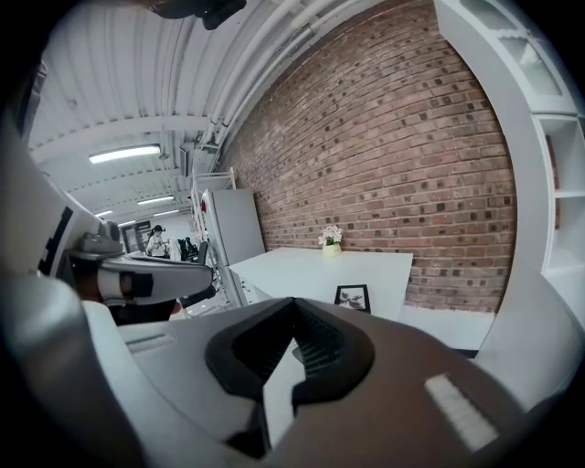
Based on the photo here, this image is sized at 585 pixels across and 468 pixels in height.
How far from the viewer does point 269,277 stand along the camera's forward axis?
29.17 inches

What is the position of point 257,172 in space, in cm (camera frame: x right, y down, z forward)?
(-46.0, -70.2, 157.1)

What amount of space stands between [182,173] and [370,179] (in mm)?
3859

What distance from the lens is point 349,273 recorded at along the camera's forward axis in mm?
596

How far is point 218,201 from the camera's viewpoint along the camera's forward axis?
4.398 ft

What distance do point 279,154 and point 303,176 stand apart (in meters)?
0.40

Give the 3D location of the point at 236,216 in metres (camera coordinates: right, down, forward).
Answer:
(-0.656, -0.154, 1.461)

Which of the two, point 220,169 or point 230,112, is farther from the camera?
point 220,169

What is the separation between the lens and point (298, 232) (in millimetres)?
1273

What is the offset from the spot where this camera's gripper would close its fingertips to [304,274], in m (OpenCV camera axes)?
(0.057, 0.179, 0.588)

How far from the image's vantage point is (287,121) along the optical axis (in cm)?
105.1

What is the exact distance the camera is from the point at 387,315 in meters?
0.30

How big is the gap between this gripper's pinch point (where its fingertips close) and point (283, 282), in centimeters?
57.7

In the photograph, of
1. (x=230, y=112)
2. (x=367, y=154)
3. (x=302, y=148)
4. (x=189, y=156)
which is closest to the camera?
(x=367, y=154)

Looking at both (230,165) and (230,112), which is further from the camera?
(230,165)

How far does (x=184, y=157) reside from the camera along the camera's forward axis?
2.05m

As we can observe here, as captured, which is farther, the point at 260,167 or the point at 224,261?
the point at 260,167

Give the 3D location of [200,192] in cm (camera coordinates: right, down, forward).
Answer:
(-134.9, -53.7, 170.8)

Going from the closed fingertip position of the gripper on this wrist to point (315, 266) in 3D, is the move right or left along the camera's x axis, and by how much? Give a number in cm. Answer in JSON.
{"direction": "right", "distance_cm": 12.6}

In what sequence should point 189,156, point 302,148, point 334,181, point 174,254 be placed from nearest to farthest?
point 334,181
point 302,148
point 189,156
point 174,254

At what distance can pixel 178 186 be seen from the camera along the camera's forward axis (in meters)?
3.83

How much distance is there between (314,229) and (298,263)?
1.173 ft

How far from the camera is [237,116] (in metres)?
1.38

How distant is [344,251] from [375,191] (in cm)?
44.2

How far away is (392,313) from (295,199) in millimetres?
1071

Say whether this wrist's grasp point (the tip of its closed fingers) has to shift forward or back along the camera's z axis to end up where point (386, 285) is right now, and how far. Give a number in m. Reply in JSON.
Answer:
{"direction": "forward", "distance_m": 0.322}

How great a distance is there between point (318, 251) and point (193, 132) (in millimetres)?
2868
